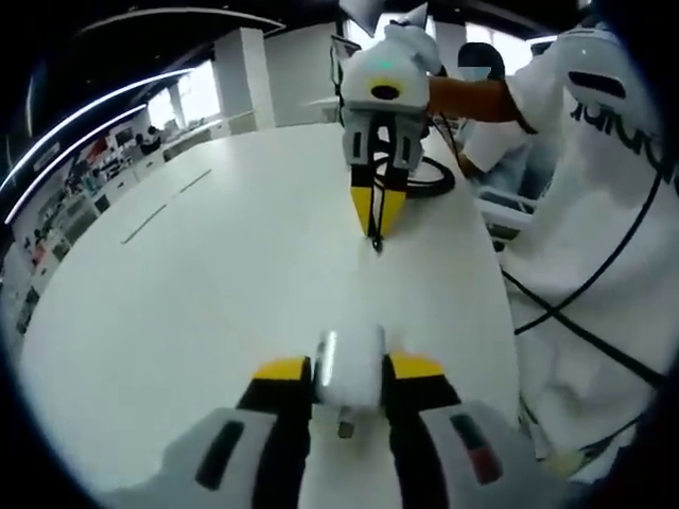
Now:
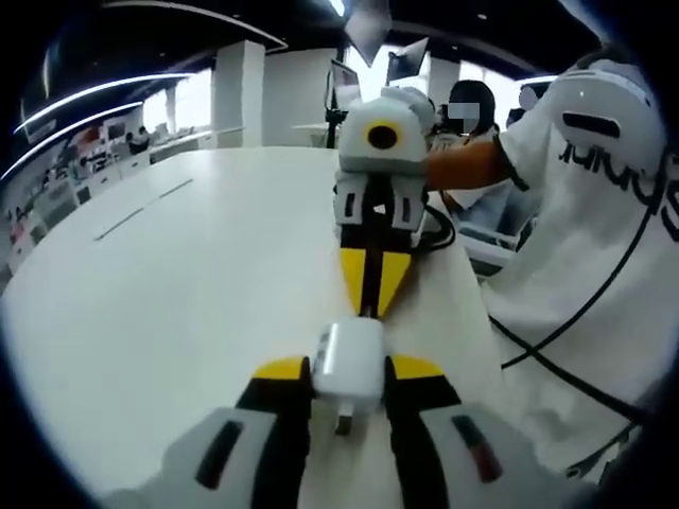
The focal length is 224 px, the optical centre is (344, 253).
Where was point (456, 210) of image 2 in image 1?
[476, 174]
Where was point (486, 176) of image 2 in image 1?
moved
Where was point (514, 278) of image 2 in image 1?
[533, 239]
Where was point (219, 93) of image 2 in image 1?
[223, 82]
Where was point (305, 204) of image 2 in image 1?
[321, 180]
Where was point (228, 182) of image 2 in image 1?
[245, 168]
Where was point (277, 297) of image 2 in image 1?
[299, 273]
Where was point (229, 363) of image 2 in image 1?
[257, 337]
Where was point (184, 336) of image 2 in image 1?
[215, 318]
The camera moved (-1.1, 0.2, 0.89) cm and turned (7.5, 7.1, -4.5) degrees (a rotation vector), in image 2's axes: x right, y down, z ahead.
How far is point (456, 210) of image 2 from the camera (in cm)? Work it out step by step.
In image 1: (476, 174)
Lens distortion: too large to triangulate
Estimated depth ≈ 76.1 cm
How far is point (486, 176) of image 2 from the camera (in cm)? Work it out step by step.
In image 1: it moved, so can't triangulate
Estimated depth ≈ 30.4 cm
